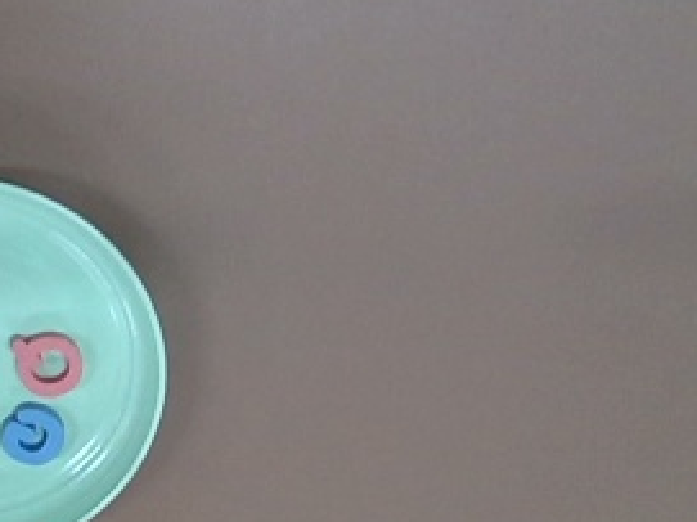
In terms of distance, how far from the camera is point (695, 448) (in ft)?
1.93

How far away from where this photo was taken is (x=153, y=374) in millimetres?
471

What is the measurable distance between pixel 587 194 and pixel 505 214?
43 mm

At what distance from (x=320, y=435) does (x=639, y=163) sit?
0.21 meters

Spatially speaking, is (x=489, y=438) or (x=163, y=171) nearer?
(x=163, y=171)

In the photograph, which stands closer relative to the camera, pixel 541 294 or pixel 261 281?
pixel 261 281

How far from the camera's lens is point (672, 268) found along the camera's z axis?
0.55 meters

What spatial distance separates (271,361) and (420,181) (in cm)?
11.6

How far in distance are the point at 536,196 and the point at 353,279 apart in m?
0.10

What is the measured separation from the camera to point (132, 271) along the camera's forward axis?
0.45 metres

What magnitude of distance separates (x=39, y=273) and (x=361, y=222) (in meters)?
0.16

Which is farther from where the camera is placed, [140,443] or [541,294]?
[541,294]

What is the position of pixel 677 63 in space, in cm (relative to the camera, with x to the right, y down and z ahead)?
(15.6, -9.6, 51.6)

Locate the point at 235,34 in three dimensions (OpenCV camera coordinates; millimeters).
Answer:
(-52, -104, 456)

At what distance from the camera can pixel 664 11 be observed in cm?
50.6

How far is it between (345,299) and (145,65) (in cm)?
15.4

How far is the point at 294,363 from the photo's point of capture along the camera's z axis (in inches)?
20.20

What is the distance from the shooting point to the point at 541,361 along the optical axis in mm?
548

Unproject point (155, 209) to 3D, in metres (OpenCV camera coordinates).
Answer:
(-0.092, -0.025, 0.471)

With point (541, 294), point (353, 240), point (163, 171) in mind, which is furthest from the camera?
point (541, 294)

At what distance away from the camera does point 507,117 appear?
50.2 cm

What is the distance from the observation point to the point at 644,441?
580 mm

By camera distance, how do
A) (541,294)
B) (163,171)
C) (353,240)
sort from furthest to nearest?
(541,294)
(353,240)
(163,171)
